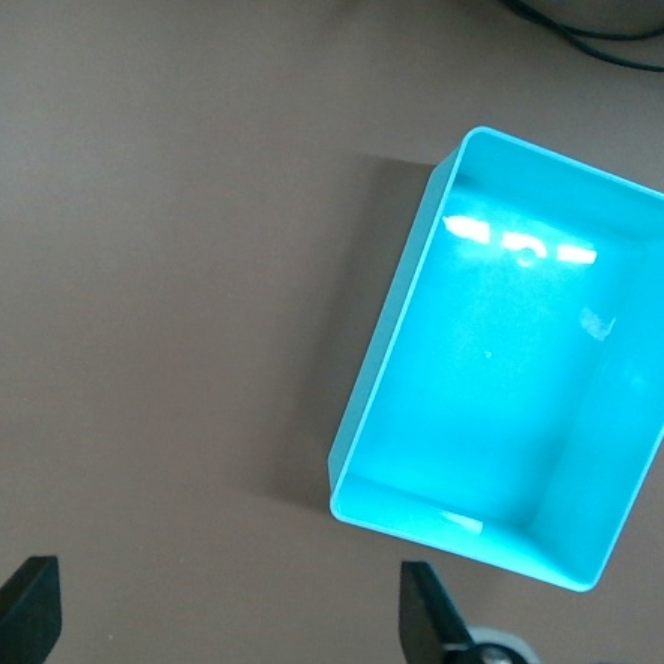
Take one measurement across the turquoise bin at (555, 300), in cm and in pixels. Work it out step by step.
Physical size ≈ 31.8 cm
Edges: (458, 553), (603, 172)
Apparent size = sqrt((603 - 458)^2 + (553 - 172)^2) = 408 px
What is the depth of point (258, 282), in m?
0.531
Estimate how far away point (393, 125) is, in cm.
51.5
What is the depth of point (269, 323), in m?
0.538
